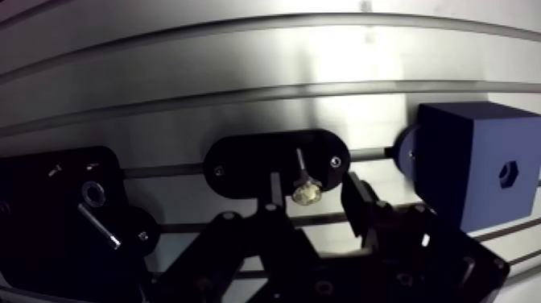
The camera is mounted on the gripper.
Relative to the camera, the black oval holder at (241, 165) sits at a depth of 21.1 centimeters.
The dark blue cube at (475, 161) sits 14.8 centimeters from the camera.
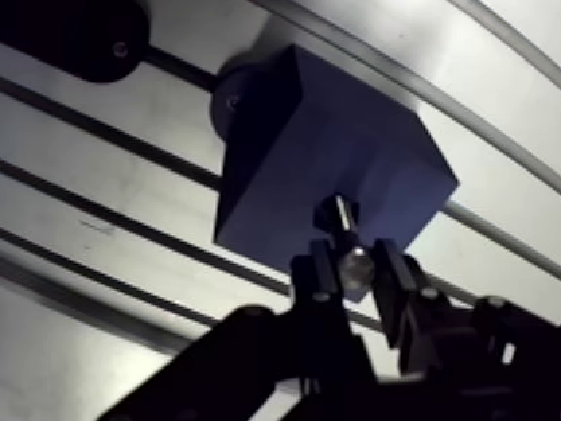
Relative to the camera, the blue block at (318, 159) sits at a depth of 19.1 centimeters.
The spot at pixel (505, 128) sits 26.1 centimeters from the camera.
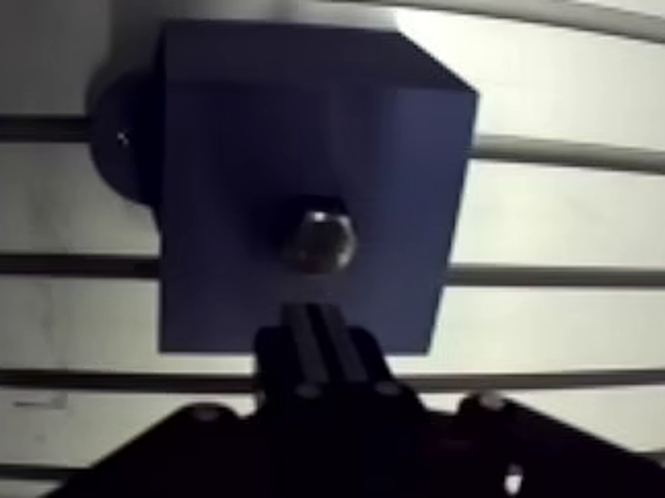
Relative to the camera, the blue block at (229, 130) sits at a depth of 17.7 centimeters.
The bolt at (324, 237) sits 18.6 centimeters from the camera.
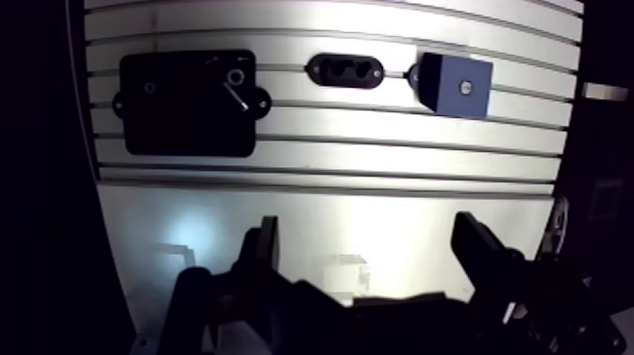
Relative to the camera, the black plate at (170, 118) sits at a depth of 48.9 centimeters.
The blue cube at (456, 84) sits 41.1 centimeters from the camera.
